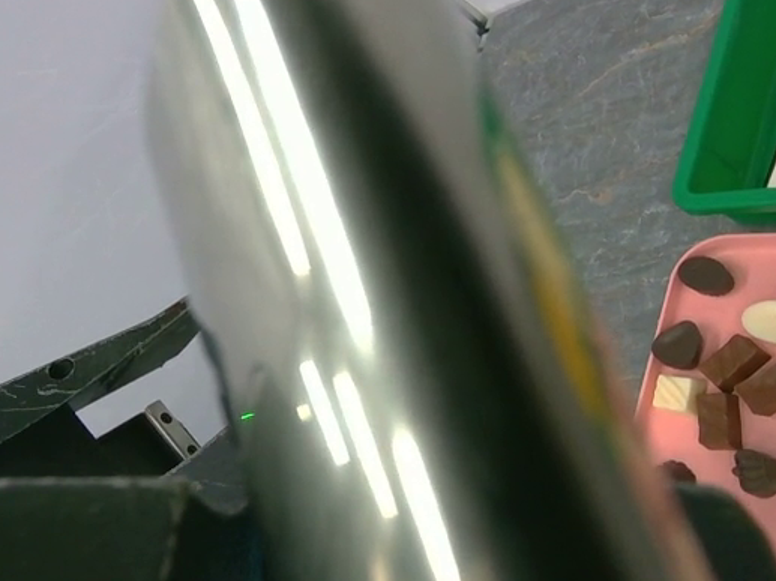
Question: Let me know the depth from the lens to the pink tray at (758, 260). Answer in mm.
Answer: 389 millimeters.

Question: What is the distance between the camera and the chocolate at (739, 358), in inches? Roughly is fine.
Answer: 15 inches.

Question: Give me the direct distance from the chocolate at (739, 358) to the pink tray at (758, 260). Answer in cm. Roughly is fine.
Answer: 7 centimeters.

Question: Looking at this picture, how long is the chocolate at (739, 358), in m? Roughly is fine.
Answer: 0.03 meters.

